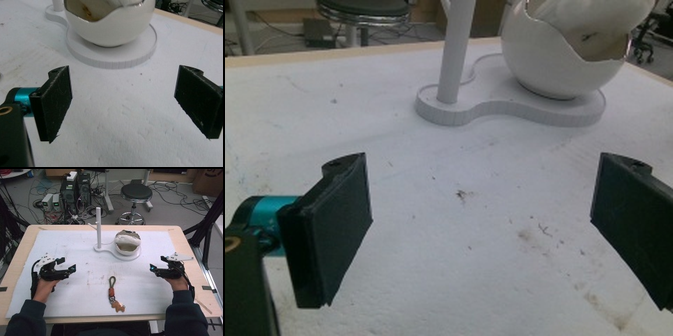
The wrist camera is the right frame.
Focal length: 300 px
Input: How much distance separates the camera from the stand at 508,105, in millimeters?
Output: about 317mm
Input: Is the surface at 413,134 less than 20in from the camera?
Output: yep
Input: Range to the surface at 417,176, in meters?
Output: about 0.221m
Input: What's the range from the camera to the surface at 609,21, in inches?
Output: about 11.3in
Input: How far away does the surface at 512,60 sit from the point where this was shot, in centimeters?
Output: about 32.5cm
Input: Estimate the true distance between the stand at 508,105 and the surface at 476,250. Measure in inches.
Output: about 7.3in
